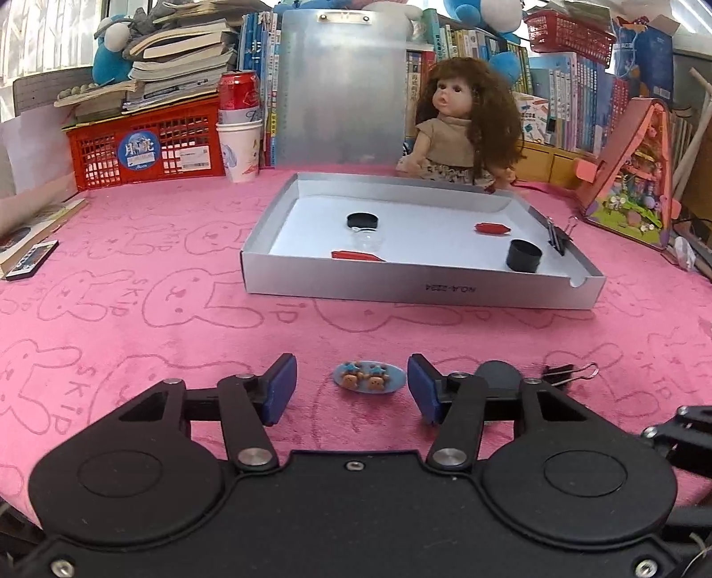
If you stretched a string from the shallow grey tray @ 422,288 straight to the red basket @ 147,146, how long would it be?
About 57.2 cm.

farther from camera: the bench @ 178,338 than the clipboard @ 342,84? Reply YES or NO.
NO.

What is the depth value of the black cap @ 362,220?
About 34.9 cm.

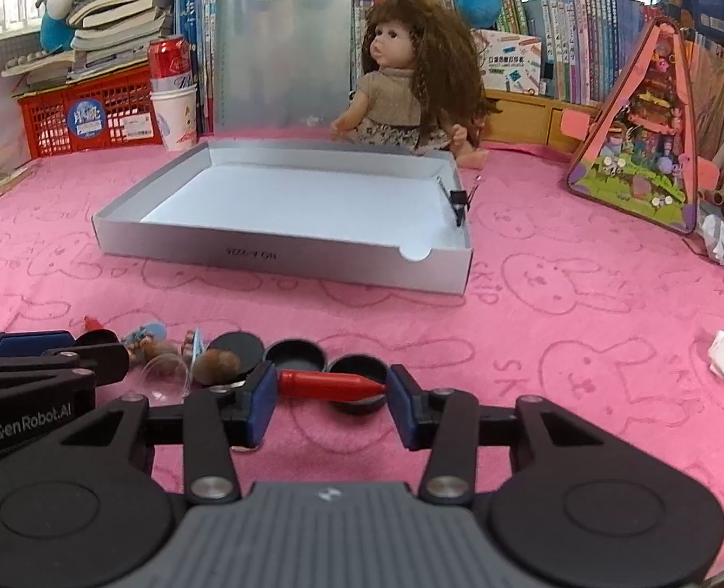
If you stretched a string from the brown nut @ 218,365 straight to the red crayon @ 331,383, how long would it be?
About 6.6 cm.

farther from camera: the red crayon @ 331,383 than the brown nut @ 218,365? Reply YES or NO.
NO.

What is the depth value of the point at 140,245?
About 28.2 cm.

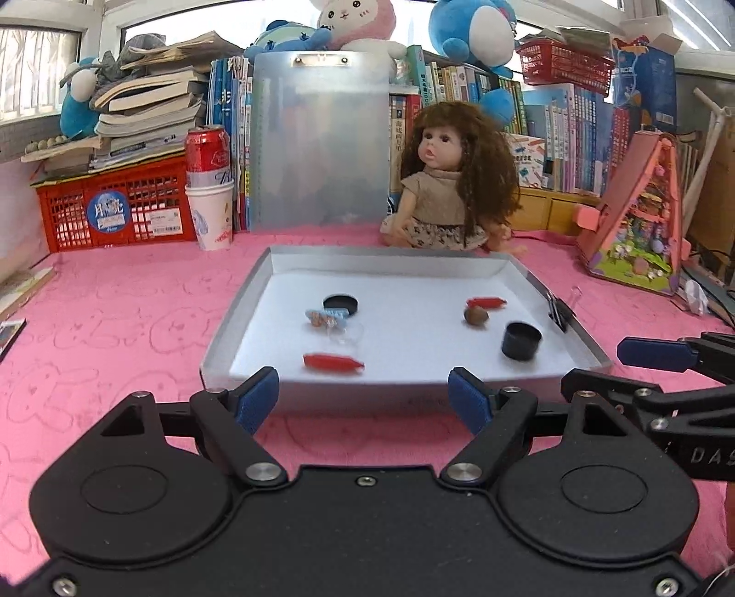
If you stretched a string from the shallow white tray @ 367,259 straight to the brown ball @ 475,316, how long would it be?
About 14.9 cm.

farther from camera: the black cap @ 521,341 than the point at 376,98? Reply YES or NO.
NO.

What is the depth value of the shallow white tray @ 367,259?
About 40.1 cm.

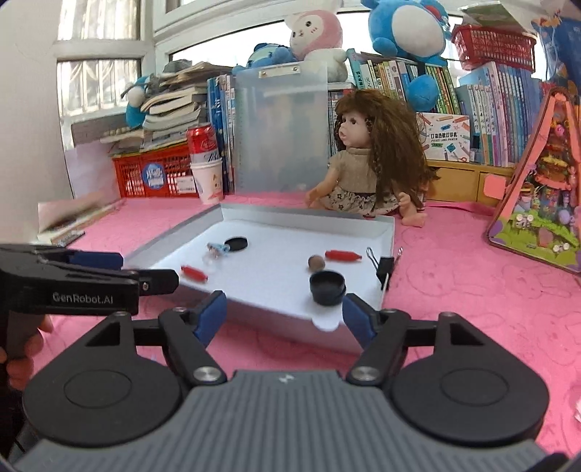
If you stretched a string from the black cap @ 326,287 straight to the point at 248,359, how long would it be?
About 9.9 cm.

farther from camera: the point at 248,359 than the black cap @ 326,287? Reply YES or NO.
NO.

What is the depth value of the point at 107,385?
About 4.4 cm.

